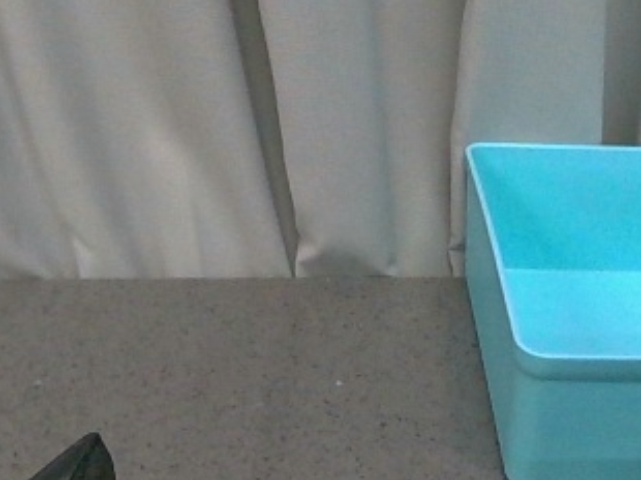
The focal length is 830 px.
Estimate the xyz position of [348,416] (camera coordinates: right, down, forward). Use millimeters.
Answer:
(17, 107, 493)

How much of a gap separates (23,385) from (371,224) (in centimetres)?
25.7

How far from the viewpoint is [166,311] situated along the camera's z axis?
596 millimetres

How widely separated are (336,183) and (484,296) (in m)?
0.137

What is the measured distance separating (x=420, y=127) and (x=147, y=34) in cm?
19.3

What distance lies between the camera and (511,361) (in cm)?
40.2

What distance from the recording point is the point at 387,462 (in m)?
0.459

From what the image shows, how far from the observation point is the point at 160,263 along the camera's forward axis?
635 mm

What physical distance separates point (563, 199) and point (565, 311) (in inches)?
3.22

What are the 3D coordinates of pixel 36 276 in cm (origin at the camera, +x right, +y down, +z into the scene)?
(-21.3, 2.8, 63.4)

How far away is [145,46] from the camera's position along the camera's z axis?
1.811 ft

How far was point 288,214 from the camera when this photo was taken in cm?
60.9

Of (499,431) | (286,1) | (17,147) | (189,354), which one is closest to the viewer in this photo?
(499,431)

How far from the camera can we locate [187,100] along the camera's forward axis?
1.851 feet

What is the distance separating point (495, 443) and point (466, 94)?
23.1 centimetres

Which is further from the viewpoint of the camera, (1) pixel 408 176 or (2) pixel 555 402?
(1) pixel 408 176

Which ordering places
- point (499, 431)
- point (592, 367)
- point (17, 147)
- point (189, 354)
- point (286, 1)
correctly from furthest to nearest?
point (17, 147), point (189, 354), point (286, 1), point (499, 431), point (592, 367)

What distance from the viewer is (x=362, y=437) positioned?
1.564ft

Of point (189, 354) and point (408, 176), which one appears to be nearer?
point (189, 354)

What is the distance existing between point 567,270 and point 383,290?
145 mm

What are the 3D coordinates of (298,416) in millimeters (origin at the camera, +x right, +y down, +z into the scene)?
(-13, 107, 494)

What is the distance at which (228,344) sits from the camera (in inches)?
22.02

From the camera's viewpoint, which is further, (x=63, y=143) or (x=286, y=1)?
(x=63, y=143)
